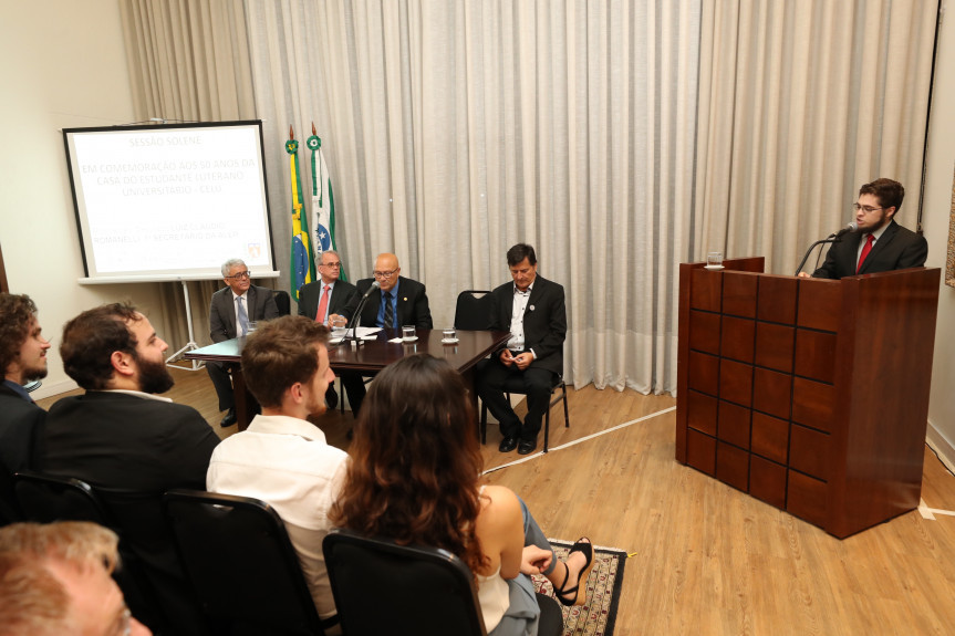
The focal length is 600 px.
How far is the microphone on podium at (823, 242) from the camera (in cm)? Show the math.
Edges: (795, 269), (856, 223)
True size ≈ 38.6 cm
Apparent size = √((856 − 795)² + (269 − 223)²) = 76 px
Distance from the camera = focal length × true size ÷ apparent size = 600 × 38.6 ÷ 76 = 304.7 cm
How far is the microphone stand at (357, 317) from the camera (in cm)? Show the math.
Edges: (369, 288), (349, 339)
True size ≈ 32.2 cm
Apparent size = √((369 − 349)² + (339 − 288)²) = 55 px
Distance from the camera = focal length × true size ÷ apparent size = 600 × 32.2 ÷ 55 = 351.3 cm
